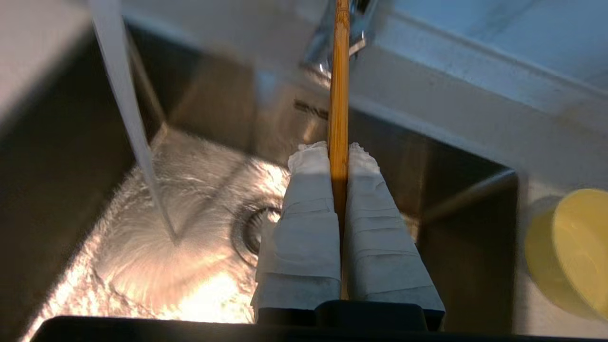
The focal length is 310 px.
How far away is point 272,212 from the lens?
0.501 m

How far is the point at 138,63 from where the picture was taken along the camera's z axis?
407 mm

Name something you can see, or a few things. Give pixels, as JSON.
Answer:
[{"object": "water stream", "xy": [133, 128]}, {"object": "chopsticks", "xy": [339, 71]}, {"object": "pale-yellow bowl", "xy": [570, 252]}]
